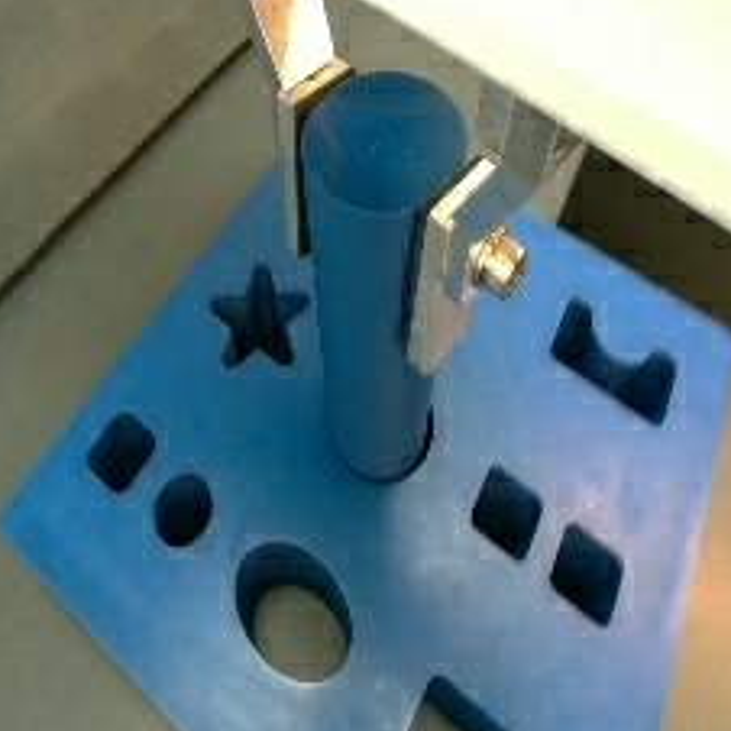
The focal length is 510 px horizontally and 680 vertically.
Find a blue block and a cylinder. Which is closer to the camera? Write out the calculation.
Blue block: pixel (532, 577), depth ≈ 18.3 cm
Cylinder: pixel (380, 147), depth ≈ 12.2 cm
Depths: 12.2 < 18.3
Closer to the camera: cylinder
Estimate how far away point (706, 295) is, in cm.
28.1
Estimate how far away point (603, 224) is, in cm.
29.5
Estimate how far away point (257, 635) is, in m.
0.220
